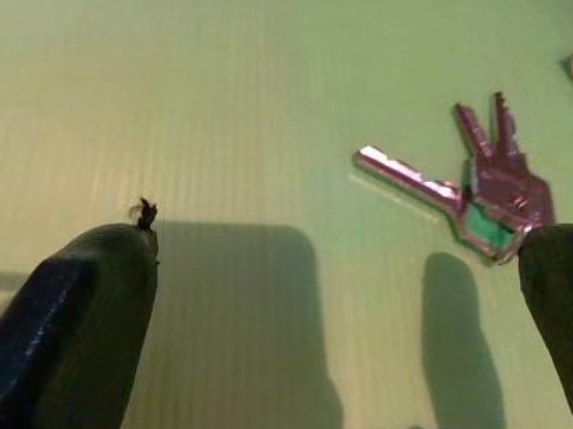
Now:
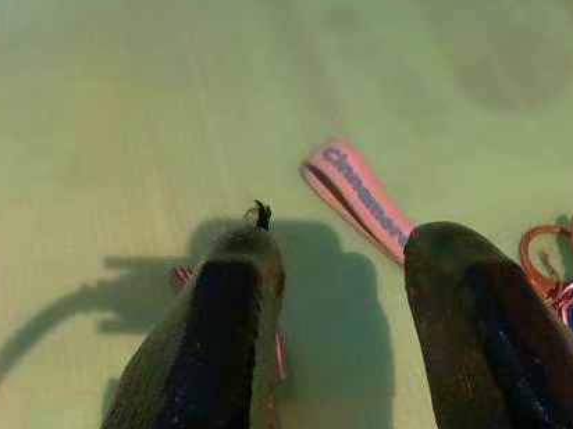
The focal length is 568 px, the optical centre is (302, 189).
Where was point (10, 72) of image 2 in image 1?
out of view
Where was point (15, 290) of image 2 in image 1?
[294, 67]
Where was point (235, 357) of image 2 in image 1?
on the gripper
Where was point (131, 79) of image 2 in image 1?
out of view
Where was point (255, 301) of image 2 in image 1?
on the gripper
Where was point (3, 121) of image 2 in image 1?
out of view
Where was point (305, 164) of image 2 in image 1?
out of view
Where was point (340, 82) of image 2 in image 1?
out of view
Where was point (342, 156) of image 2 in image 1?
out of view
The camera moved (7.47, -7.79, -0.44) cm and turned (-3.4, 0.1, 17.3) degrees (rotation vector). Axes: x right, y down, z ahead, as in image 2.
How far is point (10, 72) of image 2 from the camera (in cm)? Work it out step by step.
In image 1: out of view, so can't triangulate
Depth by eye ≈ 22.1 cm
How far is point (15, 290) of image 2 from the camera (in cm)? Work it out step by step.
In image 1: (294, 67)
Lens distortion: small
Corrected for the turn = (294, 67) rotated by (3.4, -0.1, -17.3) degrees = (251, 40)
Shift in y = 40 - 290 = -250 px
Pixels from centre = 40 - 189 = -149 px
Depth = (focal length × move down - pixels from centre × move ahead) / shift = (568 × (-7.79) - (-149) × (-0.44)) / (-250) = (-4424.72 - 65.56) / (-250) = -4490.28 / (-250) = 18.0 cm
